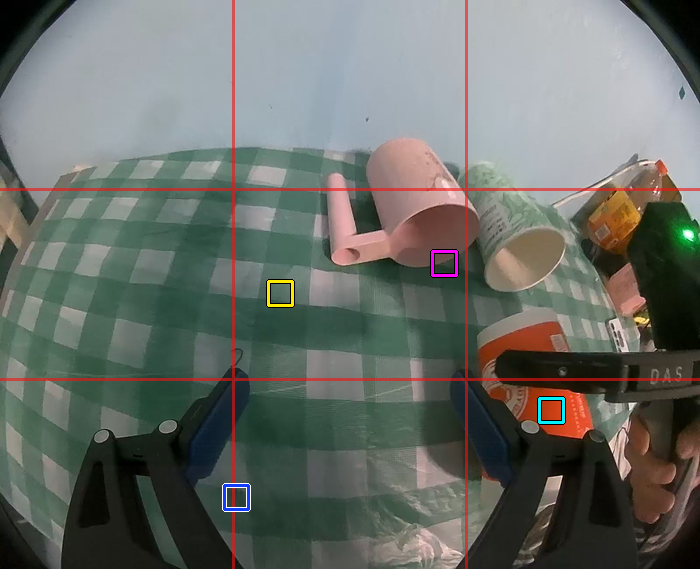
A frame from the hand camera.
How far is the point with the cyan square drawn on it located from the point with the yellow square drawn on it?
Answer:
7.2 inches.
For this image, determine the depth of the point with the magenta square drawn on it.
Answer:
9.1 inches.
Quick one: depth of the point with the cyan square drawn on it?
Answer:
4.0 inches.
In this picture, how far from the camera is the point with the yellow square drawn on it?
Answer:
7.0 inches.
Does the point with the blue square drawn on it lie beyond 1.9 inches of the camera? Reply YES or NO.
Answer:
YES.
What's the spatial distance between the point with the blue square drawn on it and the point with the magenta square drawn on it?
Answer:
9.5 inches.
